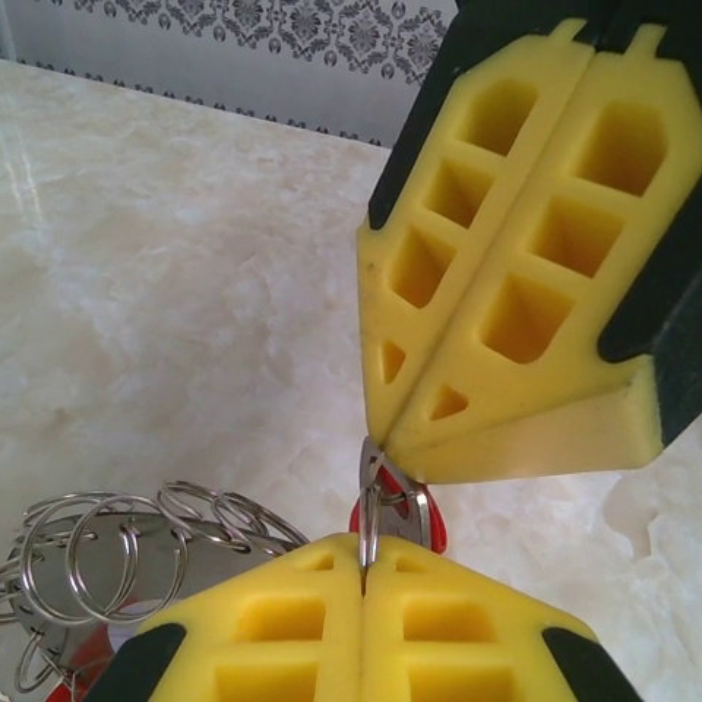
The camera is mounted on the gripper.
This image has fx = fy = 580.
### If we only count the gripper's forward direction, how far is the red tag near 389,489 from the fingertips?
Roughly 0.7 centimeters ahead of the tips.

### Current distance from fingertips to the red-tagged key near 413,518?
Roughly 1.1 centimeters.

